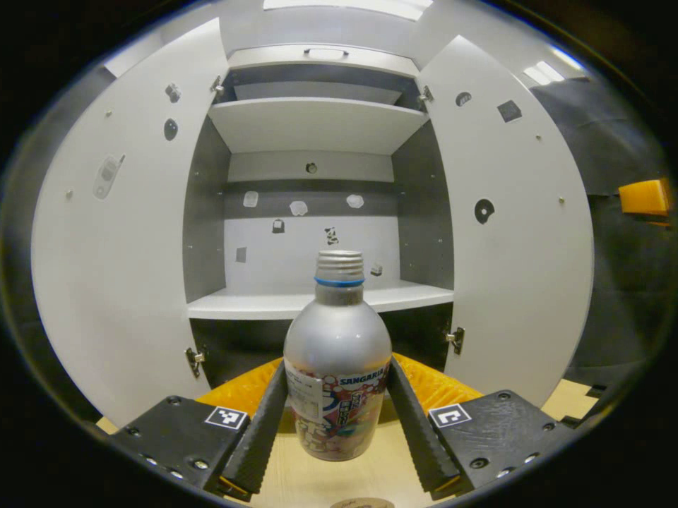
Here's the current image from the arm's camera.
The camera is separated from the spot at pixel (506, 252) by 240 mm.
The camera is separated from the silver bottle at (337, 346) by 93 mm.
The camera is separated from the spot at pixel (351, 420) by 90 mm.
